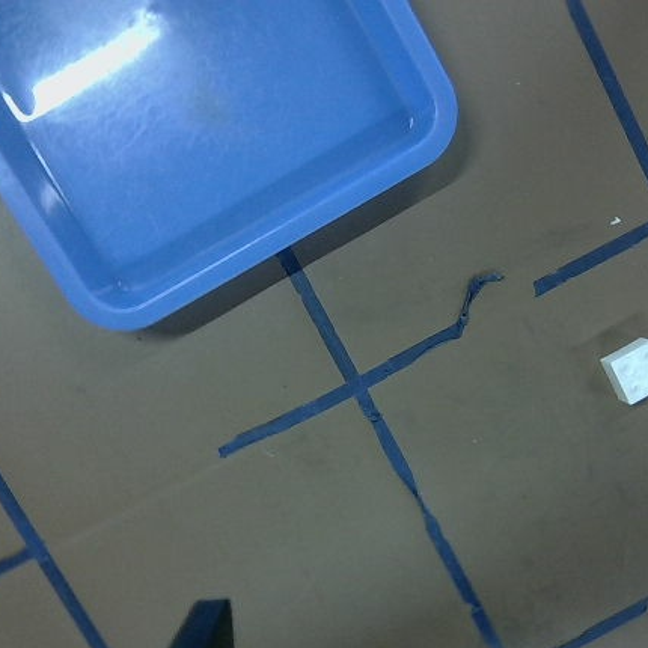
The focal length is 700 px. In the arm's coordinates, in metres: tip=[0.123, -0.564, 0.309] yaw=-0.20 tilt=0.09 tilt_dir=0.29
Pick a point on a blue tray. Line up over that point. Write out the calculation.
Blue tray: pixel (165, 142)
Spot straight below the gripper: (375, 416)
Gap right in the image ≈ -0.129 m
Gap up in the image ≈ 0.179 m
Image right, in the arm's axes = (cos(yaw), sin(yaw)) = (cos(-0.20), sin(-0.20)) = (0.980, -0.199)
Image up, in the arm's axes = (-sin(yaw), cos(yaw)) = (0.199, 0.980)
Move = gap right * image right + gap up * image up = -0.129 * (0.980, -0.199) + 0.179 * (0.199, 0.980) = (-0.091, 0.201) m
Target = tip + move = (0.123, -0.564) + (-0.091, 0.201) = (0.032, -0.363) m
Length of the move = sqrt((-0.091)^2 + 0.201^2) = 0.221 m
Lined up before moving (within 0.02 m)? 0.221 >= 0.02, so no
